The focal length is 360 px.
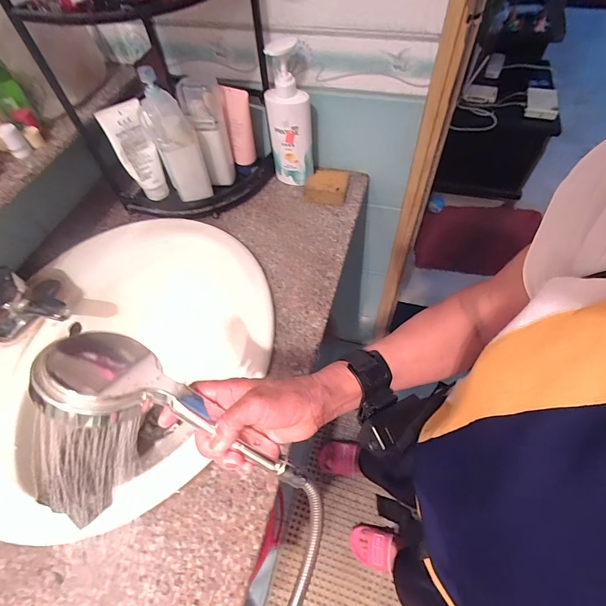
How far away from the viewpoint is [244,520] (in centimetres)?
44.1

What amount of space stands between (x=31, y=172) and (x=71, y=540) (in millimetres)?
527

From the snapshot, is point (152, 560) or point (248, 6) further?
point (248, 6)

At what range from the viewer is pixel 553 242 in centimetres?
25.1

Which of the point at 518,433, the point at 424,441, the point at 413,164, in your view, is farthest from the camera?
the point at 413,164

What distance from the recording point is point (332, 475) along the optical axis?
117.1 cm

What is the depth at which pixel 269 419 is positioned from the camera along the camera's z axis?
0.297 m

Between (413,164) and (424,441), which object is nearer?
(424,441)

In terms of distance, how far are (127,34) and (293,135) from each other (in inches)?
14.51

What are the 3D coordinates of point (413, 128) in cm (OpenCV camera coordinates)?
(22.6, -35.6, 73.2)

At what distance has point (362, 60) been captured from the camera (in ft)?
2.032

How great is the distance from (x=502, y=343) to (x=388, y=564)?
1.030m

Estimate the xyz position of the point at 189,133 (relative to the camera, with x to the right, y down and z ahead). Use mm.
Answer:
(-201, -300, 634)

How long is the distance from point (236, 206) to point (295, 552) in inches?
40.16

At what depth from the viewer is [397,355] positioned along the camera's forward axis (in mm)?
358

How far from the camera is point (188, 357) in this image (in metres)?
0.693

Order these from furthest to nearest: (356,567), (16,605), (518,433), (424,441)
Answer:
1. (356,567)
2. (16,605)
3. (424,441)
4. (518,433)

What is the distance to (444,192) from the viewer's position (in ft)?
5.462

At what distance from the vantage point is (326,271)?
654 mm

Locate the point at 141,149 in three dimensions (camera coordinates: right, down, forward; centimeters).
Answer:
(-31.1, -29.4, 68.8)

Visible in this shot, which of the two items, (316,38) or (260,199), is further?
(260,199)

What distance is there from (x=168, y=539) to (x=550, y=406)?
1.464ft

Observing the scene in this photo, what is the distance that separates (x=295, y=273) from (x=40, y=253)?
0.521 meters
